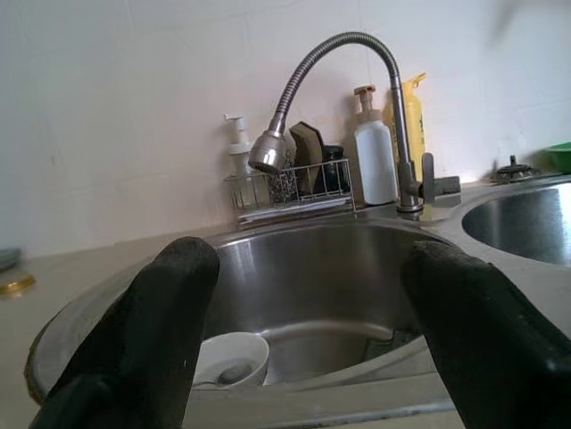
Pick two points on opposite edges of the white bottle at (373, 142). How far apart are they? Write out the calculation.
True size ~ 18.4 cm
Edges: (366, 86), (381, 203)
Size in the image = sqrt((381 - 366)**2 + (203 - 86)**2) = 118 px
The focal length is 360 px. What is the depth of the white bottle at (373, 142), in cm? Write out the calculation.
Depth = focal length * true size / size in the image = 360 * 18.4 / 118 = 56.1 cm
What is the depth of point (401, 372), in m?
0.191
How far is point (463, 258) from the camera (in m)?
0.083
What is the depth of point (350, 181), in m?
0.571
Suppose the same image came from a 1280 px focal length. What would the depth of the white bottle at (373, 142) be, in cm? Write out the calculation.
Depth = focal length * true size / size in the image = 1280 * 18.4 / 118 = 199.6 cm
